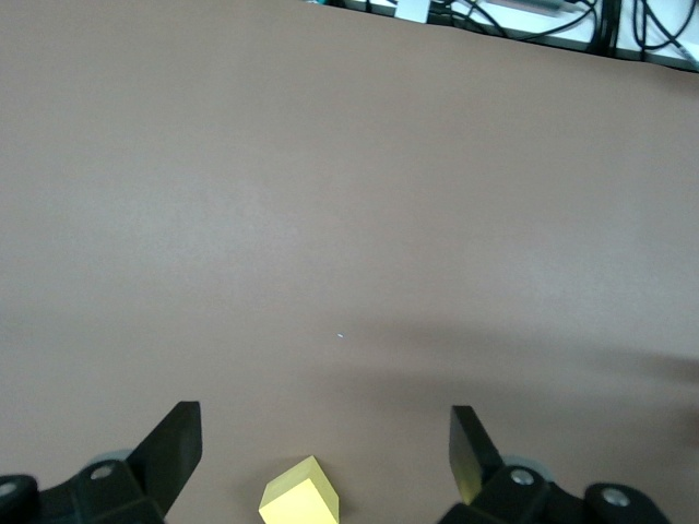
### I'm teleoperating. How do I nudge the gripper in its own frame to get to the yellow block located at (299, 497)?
4.6 cm left, 20.3 cm down and 25.9 cm forward.

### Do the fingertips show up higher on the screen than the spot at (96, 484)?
Yes.

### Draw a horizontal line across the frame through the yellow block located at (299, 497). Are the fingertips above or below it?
Above.

